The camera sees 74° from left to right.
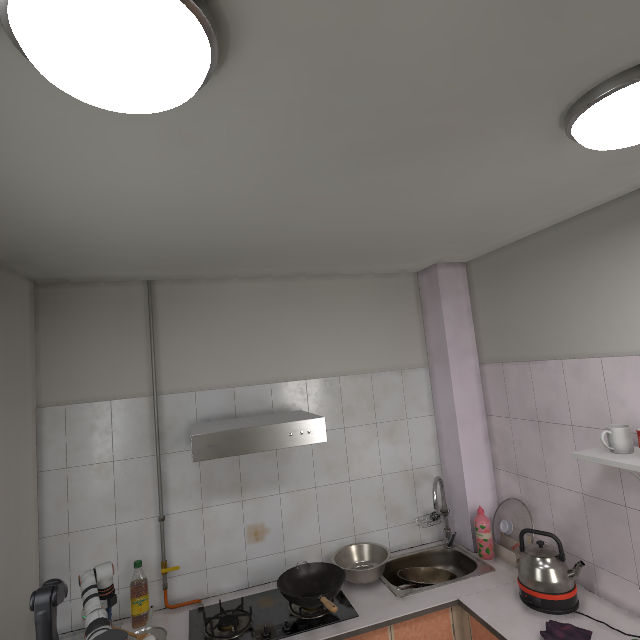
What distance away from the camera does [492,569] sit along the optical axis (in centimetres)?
214.3

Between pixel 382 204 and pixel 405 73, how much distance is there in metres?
0.682

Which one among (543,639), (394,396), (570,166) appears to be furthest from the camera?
(394,396)

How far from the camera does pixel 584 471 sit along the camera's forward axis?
6.131ft

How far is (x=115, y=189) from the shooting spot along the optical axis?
1.185 meters

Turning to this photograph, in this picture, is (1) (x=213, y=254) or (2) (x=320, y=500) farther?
(2) (x=320, y=500)

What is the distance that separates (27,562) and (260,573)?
107.0 centimetres

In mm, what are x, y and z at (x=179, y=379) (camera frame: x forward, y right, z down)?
(2245, -746, 316)

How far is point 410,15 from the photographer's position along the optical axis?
2.235 feet

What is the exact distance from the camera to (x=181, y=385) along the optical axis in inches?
88.35

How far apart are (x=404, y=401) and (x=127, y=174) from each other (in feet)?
6.579

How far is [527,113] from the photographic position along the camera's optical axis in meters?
1.001

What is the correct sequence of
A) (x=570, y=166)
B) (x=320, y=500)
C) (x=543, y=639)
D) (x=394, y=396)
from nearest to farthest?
(x=570, y=166)
(x=543, y=639)
(x=320, y=500)
(x=394, y=396)

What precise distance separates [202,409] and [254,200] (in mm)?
1309

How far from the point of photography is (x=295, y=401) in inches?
94.40

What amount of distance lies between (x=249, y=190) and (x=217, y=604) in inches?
77.02

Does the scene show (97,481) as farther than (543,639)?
Yes

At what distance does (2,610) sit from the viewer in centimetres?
157.8

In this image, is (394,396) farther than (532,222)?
Yes

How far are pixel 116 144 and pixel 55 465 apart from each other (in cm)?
172.4

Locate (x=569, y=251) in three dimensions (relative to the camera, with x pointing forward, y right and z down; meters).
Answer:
(1.886, 1.113, -0.306)

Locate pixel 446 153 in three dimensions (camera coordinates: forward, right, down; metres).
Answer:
(1.161, 0.348, -0.457)

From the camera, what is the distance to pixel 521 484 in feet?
7.344
